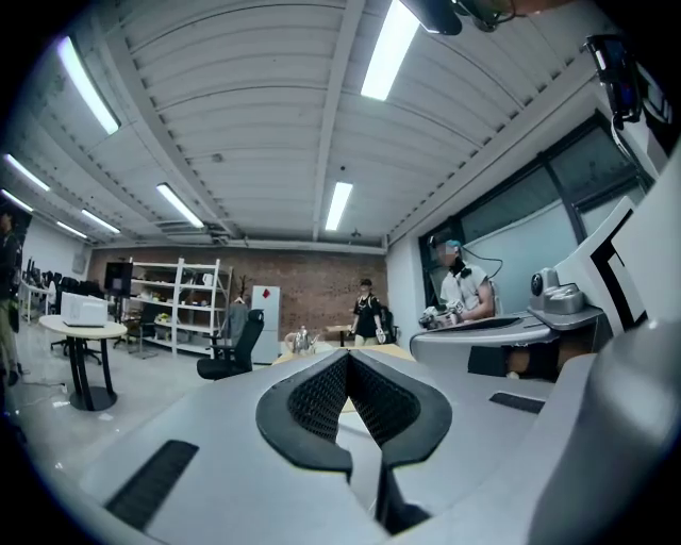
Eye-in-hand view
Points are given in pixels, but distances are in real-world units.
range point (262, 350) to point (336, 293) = 2.02 meters
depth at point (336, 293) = 3.80 meters
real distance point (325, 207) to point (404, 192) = 1.39 meters
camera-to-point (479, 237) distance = 2.05 meters
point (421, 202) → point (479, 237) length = 1.14 meters
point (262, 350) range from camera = 2.65 meters
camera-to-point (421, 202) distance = 2.60 meters
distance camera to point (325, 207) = 2.77 meters
